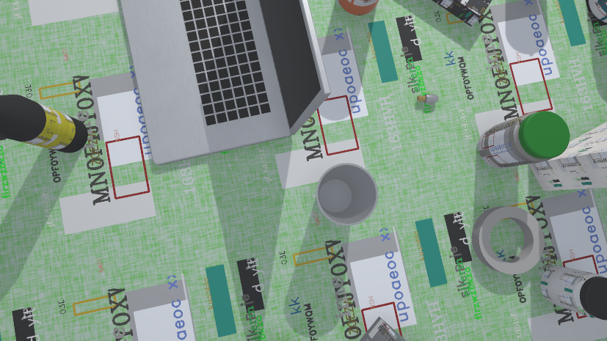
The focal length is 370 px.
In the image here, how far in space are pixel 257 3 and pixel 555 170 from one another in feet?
1.896

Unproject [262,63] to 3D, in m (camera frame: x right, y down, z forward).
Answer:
(-0.072, -0.187, 0.646)

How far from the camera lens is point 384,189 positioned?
2.142 feet

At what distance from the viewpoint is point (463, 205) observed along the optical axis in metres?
0.660

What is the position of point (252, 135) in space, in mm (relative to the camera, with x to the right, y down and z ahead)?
(-88, -60, 633)

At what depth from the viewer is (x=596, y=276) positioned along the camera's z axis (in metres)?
0.579

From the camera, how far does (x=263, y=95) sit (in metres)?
0.640

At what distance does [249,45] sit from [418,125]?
1.078 feet

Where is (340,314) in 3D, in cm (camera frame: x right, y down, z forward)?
(6.3, 24.2, 62.8)

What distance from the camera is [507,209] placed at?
640 mm

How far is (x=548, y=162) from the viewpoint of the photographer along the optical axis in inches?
24.66

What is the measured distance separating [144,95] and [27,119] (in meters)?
0.184

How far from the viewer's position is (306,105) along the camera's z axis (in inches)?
19.91

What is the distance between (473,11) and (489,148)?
244mm

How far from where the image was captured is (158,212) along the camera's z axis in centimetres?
62.2

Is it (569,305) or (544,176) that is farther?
(544,176)

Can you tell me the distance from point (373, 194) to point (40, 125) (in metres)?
0.474

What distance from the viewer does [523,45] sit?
696 millimetres

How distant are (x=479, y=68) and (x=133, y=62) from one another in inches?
24.19
